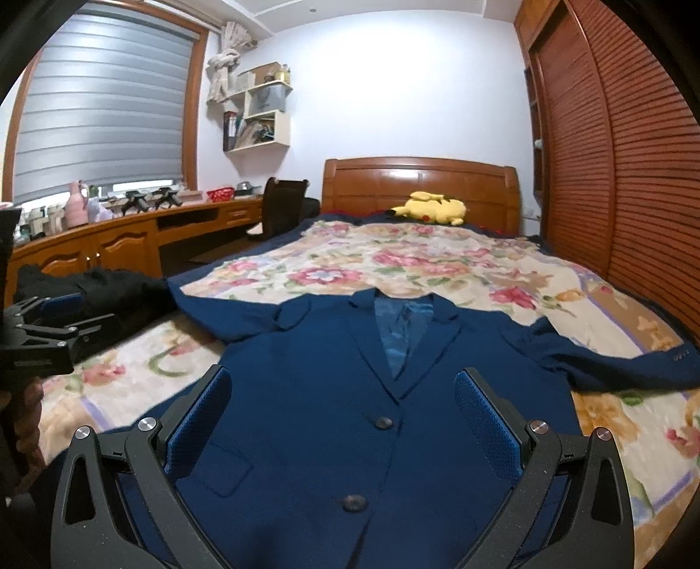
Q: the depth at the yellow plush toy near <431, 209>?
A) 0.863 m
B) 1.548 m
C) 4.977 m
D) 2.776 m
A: B) 1.548 m
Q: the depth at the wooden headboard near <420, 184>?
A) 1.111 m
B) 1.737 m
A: B) 1.737 m
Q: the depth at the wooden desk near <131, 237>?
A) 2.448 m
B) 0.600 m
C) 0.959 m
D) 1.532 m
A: C) 0.959 m
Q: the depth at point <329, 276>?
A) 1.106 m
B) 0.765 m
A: B) 0.765 m
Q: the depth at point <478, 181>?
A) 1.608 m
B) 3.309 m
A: A) 1.608 m
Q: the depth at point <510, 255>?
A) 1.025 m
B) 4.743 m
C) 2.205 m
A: A) 1.025 m
